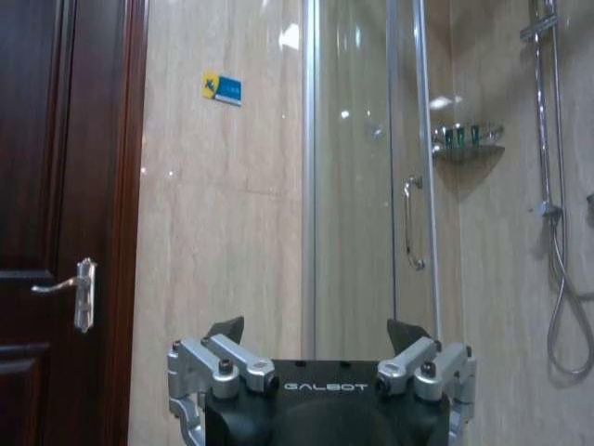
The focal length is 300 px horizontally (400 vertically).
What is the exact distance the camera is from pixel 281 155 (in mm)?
1034

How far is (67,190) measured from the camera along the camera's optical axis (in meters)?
0.82

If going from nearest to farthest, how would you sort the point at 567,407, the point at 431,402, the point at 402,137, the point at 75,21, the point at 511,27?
the point at 431,402
the point at 402,137
the point at 75,21
the point at 567,407
the point at 511,27

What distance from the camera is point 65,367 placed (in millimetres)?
789

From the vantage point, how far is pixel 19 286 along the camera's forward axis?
762mm

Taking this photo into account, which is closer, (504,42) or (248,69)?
(248,69)

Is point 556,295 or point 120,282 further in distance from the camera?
point 556,295

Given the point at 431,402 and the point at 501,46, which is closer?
the point at 431,402

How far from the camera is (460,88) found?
1.52 m

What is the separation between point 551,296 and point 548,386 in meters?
0.25

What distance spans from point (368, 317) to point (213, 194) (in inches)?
20.53

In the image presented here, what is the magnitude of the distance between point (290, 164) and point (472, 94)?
1.02m

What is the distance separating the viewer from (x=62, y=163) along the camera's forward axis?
82.3 cm

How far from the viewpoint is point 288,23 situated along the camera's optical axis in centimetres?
109.5

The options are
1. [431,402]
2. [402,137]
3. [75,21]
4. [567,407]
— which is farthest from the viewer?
[567,407]

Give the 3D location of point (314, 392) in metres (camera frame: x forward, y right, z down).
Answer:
(0.125, 0.005, 0.052)

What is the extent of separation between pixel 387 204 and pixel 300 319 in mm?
436

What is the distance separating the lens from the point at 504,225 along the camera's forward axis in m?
1.31

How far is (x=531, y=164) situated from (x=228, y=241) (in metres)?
1.22

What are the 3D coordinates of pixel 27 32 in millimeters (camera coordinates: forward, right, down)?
(813, -738, -384)

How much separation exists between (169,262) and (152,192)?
0.498ft

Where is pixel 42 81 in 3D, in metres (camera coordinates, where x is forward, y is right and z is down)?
(0.819, -0.706, -0.291)

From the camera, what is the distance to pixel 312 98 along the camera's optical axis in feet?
3.56
